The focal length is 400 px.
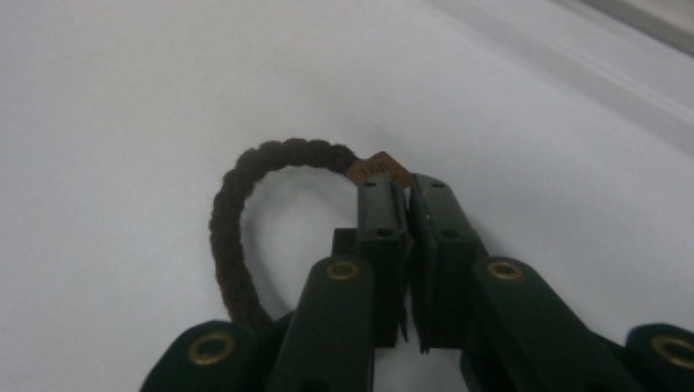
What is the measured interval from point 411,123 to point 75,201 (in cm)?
11.7

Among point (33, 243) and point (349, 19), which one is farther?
point (349, 19)

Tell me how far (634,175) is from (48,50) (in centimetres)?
22.6

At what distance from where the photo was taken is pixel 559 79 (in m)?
0.139

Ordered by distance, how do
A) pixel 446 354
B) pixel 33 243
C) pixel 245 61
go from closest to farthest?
pixel 446 354
pixel 33 243
pixel 245 61

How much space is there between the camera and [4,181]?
142 millimetres

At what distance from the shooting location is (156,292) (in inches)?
4.77

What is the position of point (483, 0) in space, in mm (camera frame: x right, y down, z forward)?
(55, -79, 157)

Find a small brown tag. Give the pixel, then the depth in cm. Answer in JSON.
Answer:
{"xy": [382, 166], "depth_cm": 11.2}

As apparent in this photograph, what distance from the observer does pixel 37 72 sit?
161 mm

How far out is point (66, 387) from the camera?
0.113 m

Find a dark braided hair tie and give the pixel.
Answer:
[240, 206]

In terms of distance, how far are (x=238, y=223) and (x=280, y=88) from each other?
0.058 meters

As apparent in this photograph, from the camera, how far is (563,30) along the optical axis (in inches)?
5.82

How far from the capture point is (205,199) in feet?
0.434

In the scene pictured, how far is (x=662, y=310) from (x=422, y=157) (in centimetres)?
8.0

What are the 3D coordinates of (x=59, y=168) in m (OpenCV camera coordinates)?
(-0.101, -0.010, 0.142)

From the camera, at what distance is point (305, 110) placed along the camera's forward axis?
14.3 centimetres

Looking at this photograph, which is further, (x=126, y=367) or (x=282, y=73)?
(x=282, y=73)
